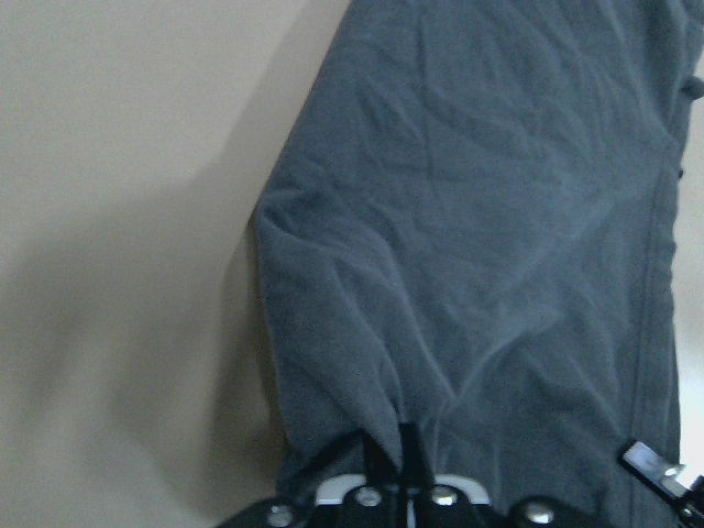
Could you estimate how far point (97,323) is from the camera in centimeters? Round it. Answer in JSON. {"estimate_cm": 14}
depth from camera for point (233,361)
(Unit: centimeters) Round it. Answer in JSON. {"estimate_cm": 17}
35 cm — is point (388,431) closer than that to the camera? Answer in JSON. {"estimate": true}
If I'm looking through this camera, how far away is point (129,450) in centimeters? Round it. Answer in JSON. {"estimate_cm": 15}
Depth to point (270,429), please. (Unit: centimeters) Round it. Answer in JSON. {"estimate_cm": 18}
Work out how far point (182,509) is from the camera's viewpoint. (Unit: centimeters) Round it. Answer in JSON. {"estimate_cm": 16}
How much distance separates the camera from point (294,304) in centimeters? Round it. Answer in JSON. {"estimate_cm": 16}
